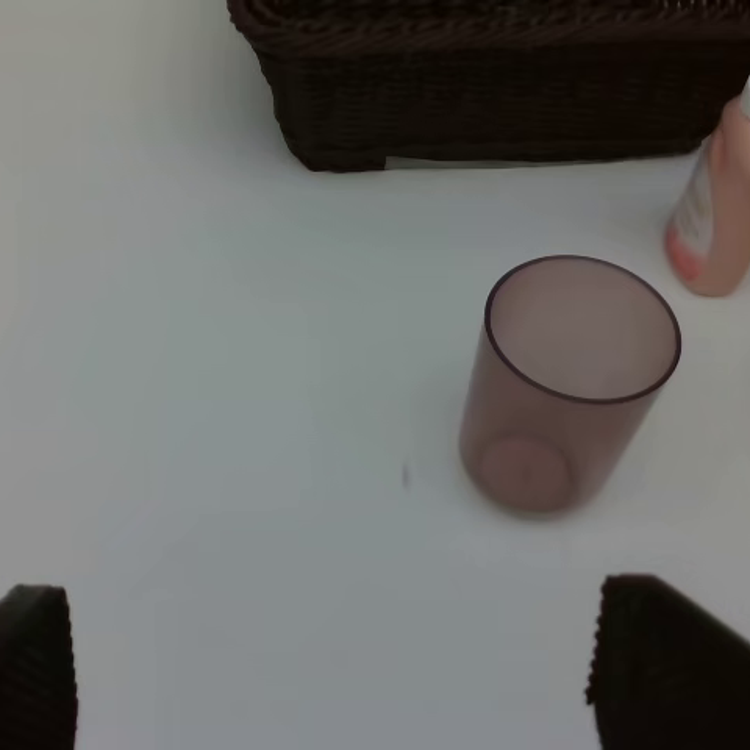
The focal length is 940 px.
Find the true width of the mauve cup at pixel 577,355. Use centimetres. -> 6.4 cm
